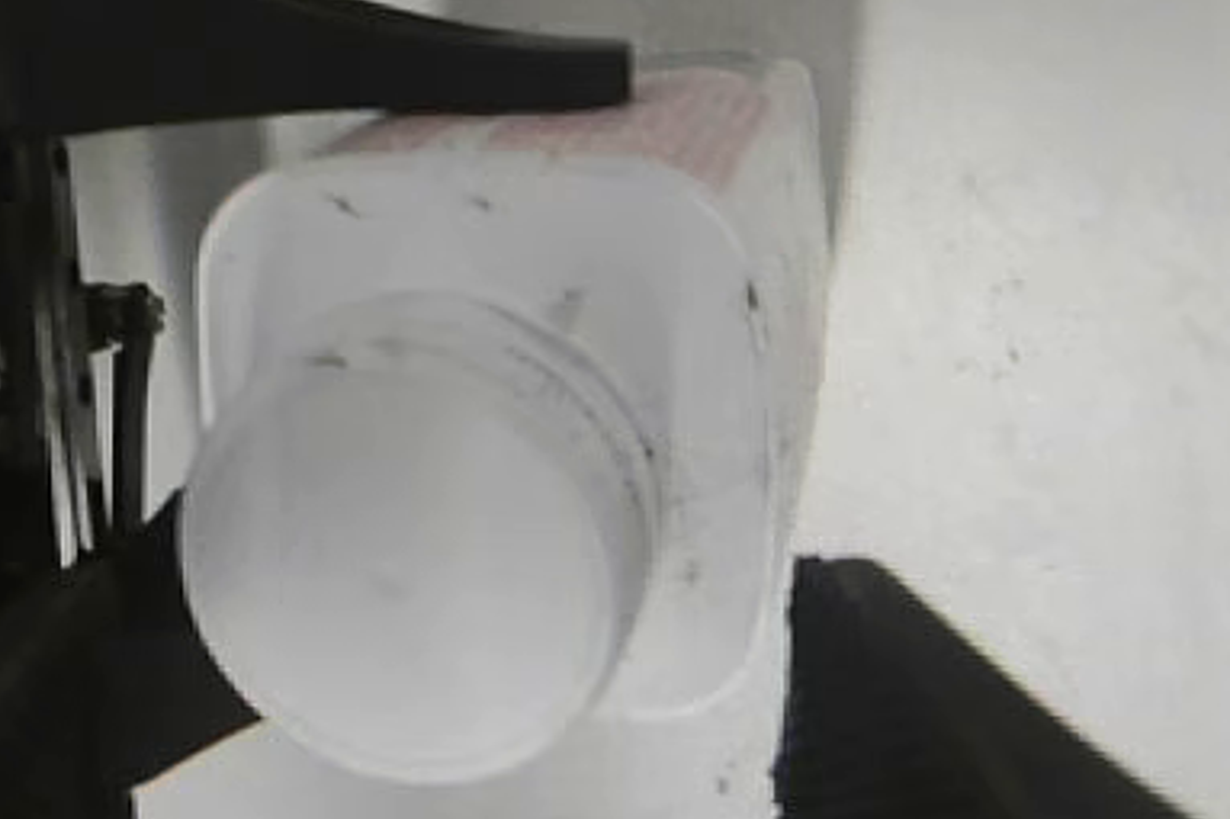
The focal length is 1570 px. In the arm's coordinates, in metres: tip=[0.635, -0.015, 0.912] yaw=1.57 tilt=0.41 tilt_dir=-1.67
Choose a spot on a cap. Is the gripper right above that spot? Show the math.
Cap: at (403, 573)
Spot straight below the gripper: (454, 679)
Error right in the image: about -0.004 m
Error up in the image: about 0.009 m
Image right, in the arm's axes = (cos(yaw), sin(yaw)) = (cos(1.57), sin(1.57)) = (0.001, 1.000)
Image up, in the arm's axes = (-sin(yaw), cos(yaw)) = (-1.000, 0.001)
Move = error right * image right + error up * image up = -0.004 * (0.001, 1.000) + 0.009 * (-1.000, 0.001) = (-0.009, -0.004) m
Target = tip + move = (0.635, -0.015) + (-0.009, -0.004) = (0.626, -0.019) m
Length of the move = sqrt((-0.009)^2 + (-0.004)^2) = 0.010 m
Lined up (within 0.02 m)? 0.010 < 0.02, so yes
